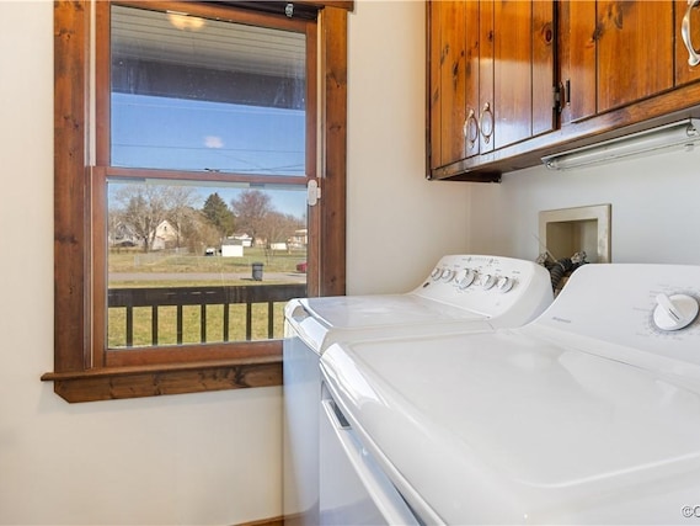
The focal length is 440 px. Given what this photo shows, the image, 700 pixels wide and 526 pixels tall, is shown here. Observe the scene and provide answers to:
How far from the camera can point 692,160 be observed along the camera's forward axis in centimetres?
102

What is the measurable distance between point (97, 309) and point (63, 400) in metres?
0.31

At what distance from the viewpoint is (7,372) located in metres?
1.45

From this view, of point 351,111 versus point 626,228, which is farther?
point 351,111

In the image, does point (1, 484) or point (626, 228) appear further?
point (1, 484)

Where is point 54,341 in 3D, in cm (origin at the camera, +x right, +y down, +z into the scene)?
(-96, 26, 147)

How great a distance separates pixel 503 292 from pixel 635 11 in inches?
27.6

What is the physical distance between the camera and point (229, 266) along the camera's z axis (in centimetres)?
169

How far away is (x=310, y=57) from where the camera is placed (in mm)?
1767

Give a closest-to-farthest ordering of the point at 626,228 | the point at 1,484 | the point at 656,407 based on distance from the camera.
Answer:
the point at 656,407
the point at 626,228
the point at 1,484

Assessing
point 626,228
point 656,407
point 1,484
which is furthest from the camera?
point 1,484

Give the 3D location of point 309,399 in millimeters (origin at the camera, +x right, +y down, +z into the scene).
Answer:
(-102, 346, 1117)

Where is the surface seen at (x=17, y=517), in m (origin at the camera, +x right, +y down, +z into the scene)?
(-1.07, 0.82, 1.46)

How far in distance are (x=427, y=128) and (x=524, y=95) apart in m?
0.66

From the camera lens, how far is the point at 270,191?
1.72 meters

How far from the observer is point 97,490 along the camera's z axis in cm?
152

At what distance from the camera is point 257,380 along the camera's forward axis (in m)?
1.63

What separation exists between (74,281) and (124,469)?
67 centimetres

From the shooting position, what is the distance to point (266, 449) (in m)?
1.66

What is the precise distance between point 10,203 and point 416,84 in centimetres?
152

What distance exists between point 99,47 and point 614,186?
1.72 meters

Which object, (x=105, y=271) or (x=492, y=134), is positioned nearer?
(x=492, y=134)

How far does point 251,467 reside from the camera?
1.65m
